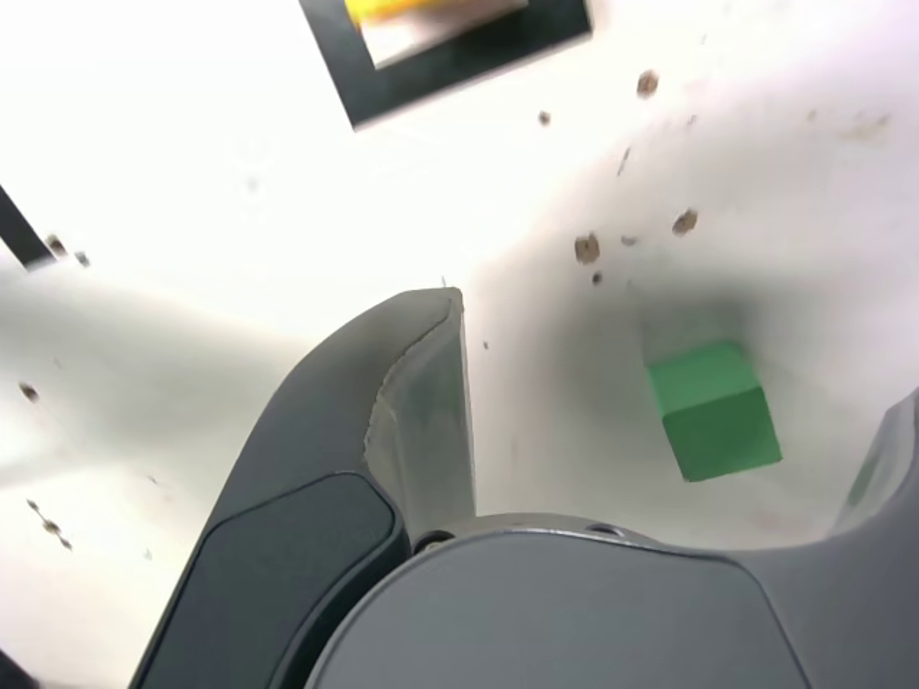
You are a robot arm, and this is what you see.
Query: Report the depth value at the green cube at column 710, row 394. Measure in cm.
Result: I'd say 22.2 centimeters.
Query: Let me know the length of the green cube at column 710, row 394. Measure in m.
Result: Around 0.055 meters long.
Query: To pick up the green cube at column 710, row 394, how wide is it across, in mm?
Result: I'd estimate 39 millimeters.
